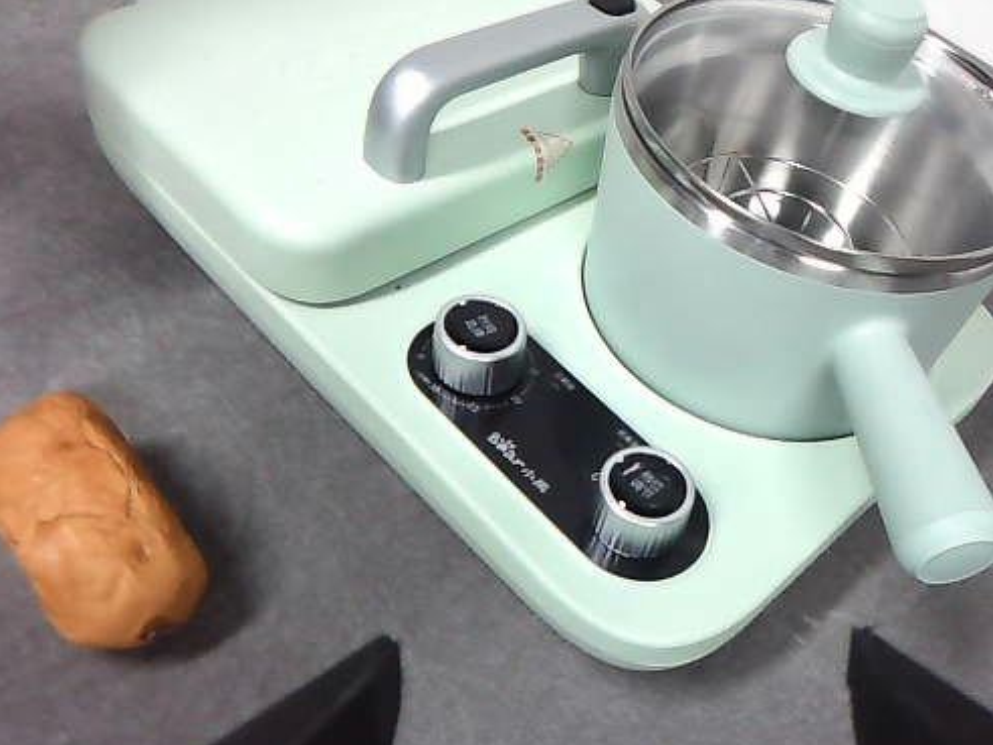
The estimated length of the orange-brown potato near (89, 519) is 9 cm.
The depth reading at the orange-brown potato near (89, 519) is 29 cm.
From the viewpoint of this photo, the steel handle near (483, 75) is 34 cm away.
